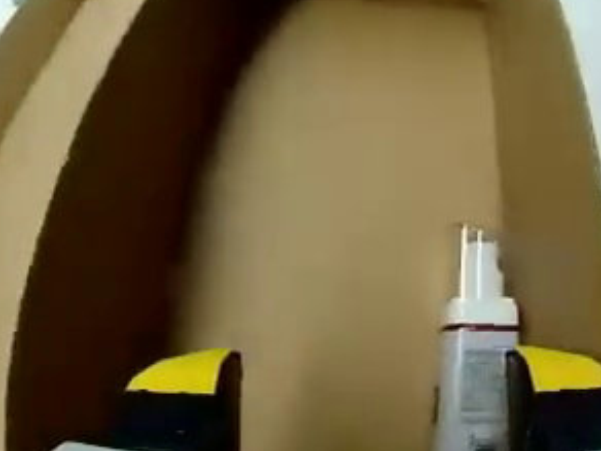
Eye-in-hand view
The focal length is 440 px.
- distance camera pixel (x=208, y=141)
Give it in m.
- Close to 0.213 meters.
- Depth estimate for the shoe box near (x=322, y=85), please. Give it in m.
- Close to 0.219 meters.
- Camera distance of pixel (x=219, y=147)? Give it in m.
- Its depth is about 0.212 meters.
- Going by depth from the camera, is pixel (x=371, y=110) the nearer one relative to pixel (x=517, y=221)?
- Nope
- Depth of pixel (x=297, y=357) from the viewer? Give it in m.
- 0.172 meters.
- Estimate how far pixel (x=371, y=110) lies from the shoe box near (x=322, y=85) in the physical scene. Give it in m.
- Just about 0.031 meters.
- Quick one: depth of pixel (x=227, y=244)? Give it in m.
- The camera is 0.193 meters from pixel (x=227, y=244).
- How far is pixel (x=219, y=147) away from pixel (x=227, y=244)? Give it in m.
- Straight line: 0.051 meters.
